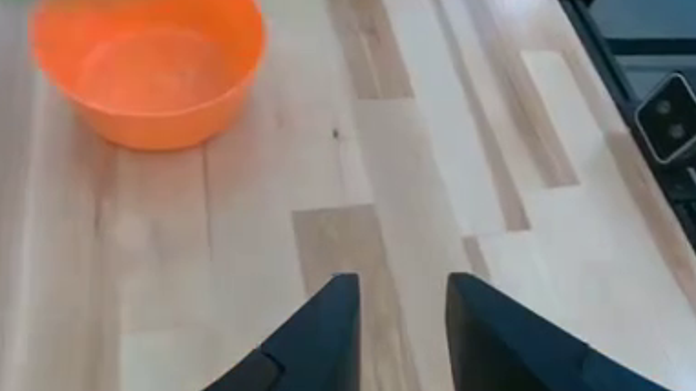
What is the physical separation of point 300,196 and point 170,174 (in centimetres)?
7.0

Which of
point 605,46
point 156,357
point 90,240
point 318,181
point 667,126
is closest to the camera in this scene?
point 156,357

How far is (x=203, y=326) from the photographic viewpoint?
27.6 centimetres

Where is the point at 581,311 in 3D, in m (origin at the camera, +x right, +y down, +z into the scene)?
(0.124, 0.062, 0.311)

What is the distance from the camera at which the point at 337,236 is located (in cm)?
31.3

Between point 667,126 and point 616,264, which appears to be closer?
point 616,264

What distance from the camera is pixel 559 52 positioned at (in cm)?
42.1

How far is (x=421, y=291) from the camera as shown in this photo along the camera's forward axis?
0.994 ft

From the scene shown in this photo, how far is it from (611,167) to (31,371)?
337 mm

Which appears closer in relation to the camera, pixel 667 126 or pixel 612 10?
pixel 667 126

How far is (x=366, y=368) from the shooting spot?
0.28 metres

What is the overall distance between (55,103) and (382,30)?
0.687 feet

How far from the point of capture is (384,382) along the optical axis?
275 mm

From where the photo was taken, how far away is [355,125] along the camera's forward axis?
0.35 m

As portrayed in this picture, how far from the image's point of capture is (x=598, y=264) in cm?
33.0

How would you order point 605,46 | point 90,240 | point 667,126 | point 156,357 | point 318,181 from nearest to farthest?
point 156,357 → point 90,240 → point 318,181 → point 667,126 → point 605,46

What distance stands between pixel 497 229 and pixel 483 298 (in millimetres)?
246

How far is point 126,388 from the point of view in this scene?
25.6 cm

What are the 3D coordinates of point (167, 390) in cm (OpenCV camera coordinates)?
(-7.9, 8.5, 25.8)

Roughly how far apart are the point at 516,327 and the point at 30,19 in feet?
1.22

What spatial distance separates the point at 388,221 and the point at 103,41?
7.80 inches

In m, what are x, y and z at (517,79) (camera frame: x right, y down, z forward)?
(0.115, -0.078, 0.399)

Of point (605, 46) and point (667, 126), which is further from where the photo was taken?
point (605, 46)
